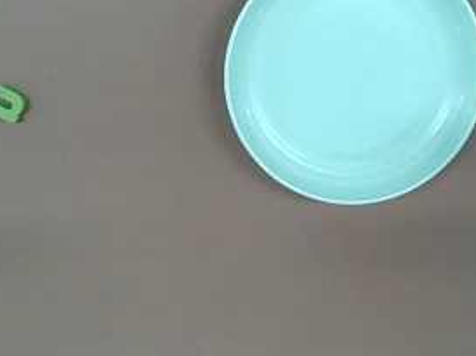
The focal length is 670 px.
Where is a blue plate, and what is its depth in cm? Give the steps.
Location: (357, 51)
Edges: (239, 131), (473, 14)
Size in the image = √((473 − 239)² + (131 − 14)²) = 262 px
Real size ≈ 19.7 cm
Distance from the camera = focal length × real size / size in the image = 670 × 19.7 / 262 = 50.4 cm
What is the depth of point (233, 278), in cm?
56.2
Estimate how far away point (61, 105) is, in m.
0.52
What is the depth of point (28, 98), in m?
0.52
